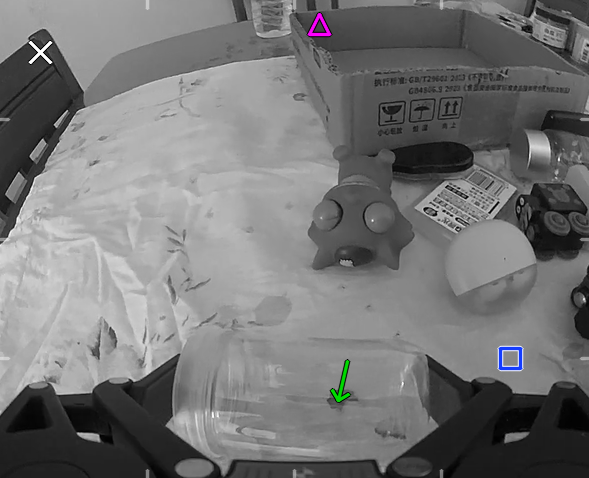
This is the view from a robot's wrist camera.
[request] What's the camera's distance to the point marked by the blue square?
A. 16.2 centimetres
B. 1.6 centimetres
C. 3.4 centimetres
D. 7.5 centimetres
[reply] A. 16.2 centimetres
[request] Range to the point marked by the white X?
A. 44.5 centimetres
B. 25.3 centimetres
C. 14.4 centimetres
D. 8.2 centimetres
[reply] A. 44.5 centimetres
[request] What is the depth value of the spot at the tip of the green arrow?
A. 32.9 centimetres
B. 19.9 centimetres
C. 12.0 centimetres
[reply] C. 12.0 centimetres
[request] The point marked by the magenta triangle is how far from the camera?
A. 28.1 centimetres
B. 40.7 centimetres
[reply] B. 40.7 centimetres
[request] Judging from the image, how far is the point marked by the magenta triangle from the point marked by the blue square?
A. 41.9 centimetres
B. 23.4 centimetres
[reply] A. 41.9 centimetres
